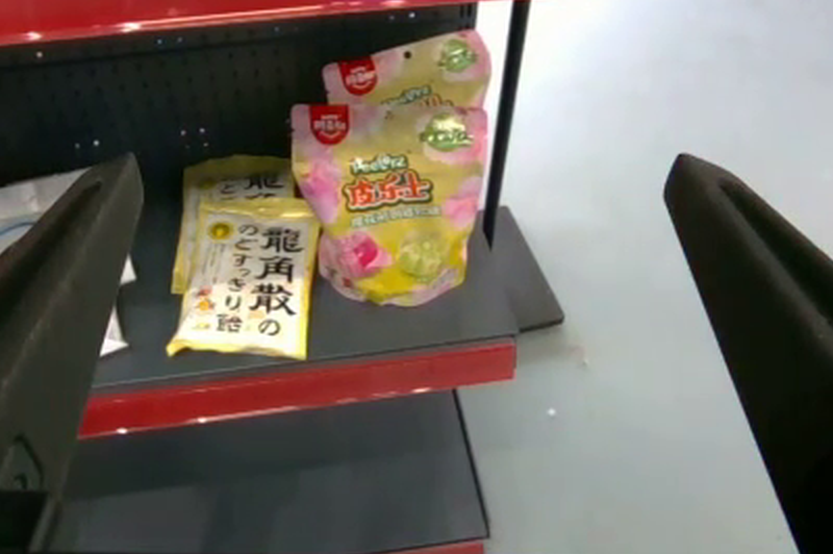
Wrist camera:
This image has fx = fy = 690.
[request] Confirm or deny: the yellow bag located at (x=250, y=286) is wider than 10cm. Yes or no?
[reply] Yes
[request] What's the camera depth reading for the yellow bag located at (x=250, y=286)? Tell me briefly.
[reply] Somewhere near 68.9cm.
